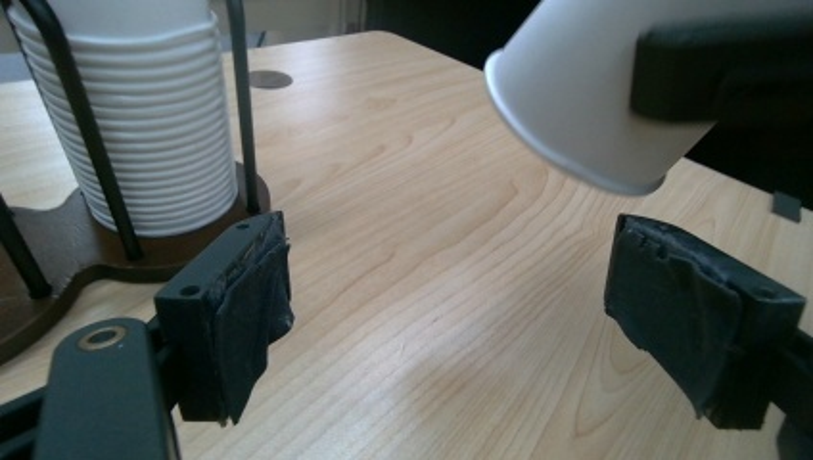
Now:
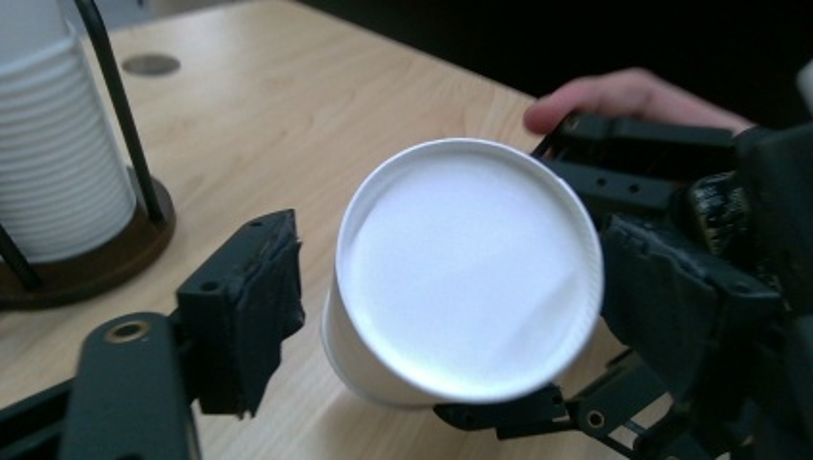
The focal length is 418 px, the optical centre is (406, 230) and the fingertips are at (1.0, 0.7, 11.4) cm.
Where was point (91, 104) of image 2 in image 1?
[217, 87]
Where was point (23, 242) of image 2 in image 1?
[132, 213]
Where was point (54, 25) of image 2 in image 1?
[199, 11]
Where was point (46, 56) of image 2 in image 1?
[188, 33]
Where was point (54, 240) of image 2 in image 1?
[160, 215]
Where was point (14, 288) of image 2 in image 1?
[118, 257]
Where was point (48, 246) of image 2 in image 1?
[154, 220]
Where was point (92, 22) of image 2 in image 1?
[233, 6]
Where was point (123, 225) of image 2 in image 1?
[222, 212]
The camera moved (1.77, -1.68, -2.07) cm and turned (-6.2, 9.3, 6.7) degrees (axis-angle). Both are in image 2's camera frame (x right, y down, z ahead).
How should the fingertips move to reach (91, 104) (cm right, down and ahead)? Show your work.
In image 1: (217, 87)
Lens distortion: small
Corrected for the turn = (217, 87) rotated by (6.2, -9.3, -6.7) degrees = (96, 48)
Parallax in y = 48 − 104 = -56 px
Pixels from centre = 48 − 230 = -182 px
Depth = (focal length × move down − pixels from centre × move ahead) ÷ parallax = (418 × (-1.68) − (-182) × (-2.07)) ÷ (-56) = (-702.24 − 376.74) ÷ (-56) = -1078.98 ÷ (-56) = 19.3 cm
Right of the camera ≈ -14.8 cm
Down from the camera ≈ -5.9 cm
Offset = (right, down, depth) − fingertips = (-14.8, -5.9, 19.3) − (1.0, 0.7, 11.4) = (-15.8, -6.6, 7.9) cm
Between the fingers? no
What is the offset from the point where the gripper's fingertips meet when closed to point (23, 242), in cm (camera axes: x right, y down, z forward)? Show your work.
In image 1: (132, 213)
Lens distortion: small
Corrected for the turn = (132, 213) rotated by (6.2, -9.3, -6.7) degrees = (17, 203)
Parallax in y = 203 − 242 = -39 px
Pixels from centre = 203 − 230 = -27 px
Depth = (focal length × move down − pixels from centre × move ahead) ÷ parallax = (418 × (-1.68) − (-27) × (-2.07)) ÷ (-39) = (-702.24 − 55.89) ÷ (-39) = -758.13 ÷ (-39) = 19.4 cm
Right of the camera ≈ -18.0 cm
Down from the camera ≈ 0.6 cm
Offset = (right, down, depth) − fingertips = (-18.0, 0.6, 19.4) − (1.0, 0.7, 11.4) = (-19.0, -0.1, 8.0) cm
Between the fingers? no
